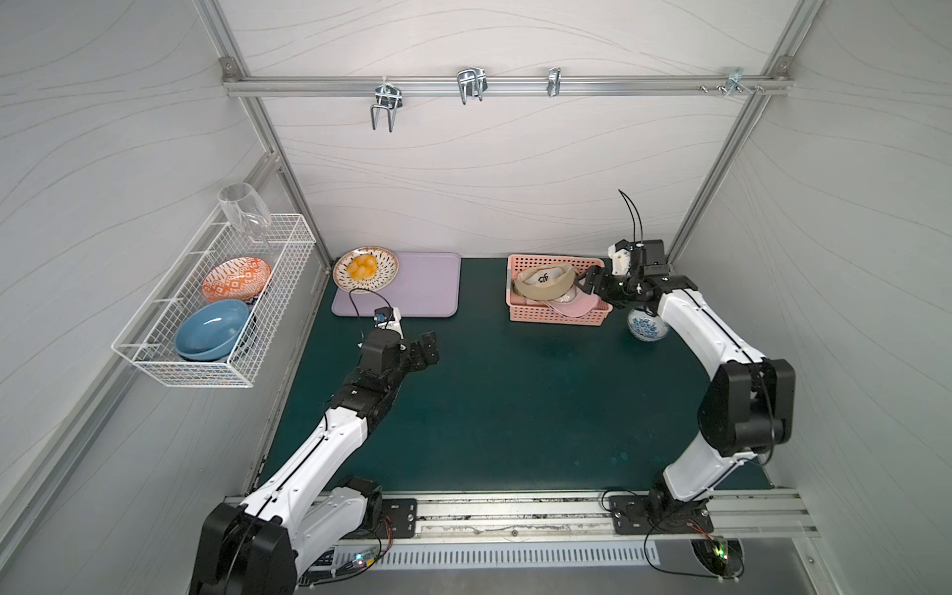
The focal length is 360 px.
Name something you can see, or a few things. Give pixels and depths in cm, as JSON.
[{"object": "front aluminium base rail", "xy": [542, 519], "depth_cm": 76.1}, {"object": "clear drinking glass", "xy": [253, 215], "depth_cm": 69.9}, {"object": "double wire metal hook", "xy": [388, 96], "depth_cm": 79.4}, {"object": "orange patterned bowl", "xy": [243, 277], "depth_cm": 72.9}, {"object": "yellow fruit pieces", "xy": [364, 266], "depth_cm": 116.0}, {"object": "small metal hook", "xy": [554, 89], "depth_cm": 79.3}]
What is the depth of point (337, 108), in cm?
87.8
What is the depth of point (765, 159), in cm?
86.8
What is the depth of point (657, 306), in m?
0.646
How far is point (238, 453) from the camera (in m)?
0.811
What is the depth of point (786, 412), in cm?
47.8
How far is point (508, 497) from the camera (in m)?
0.783
